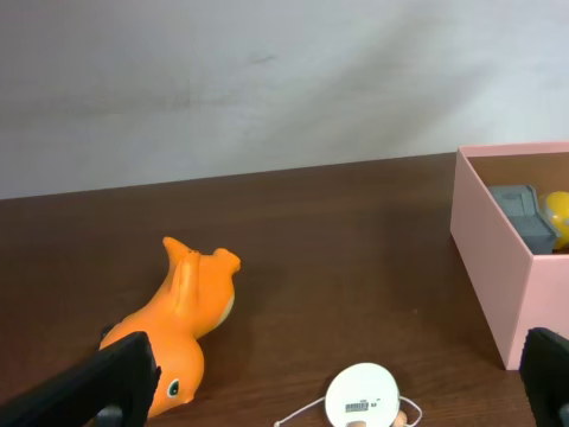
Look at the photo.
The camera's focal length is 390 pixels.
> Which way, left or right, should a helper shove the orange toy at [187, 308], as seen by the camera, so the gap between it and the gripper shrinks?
right
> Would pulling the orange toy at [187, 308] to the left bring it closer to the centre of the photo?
no
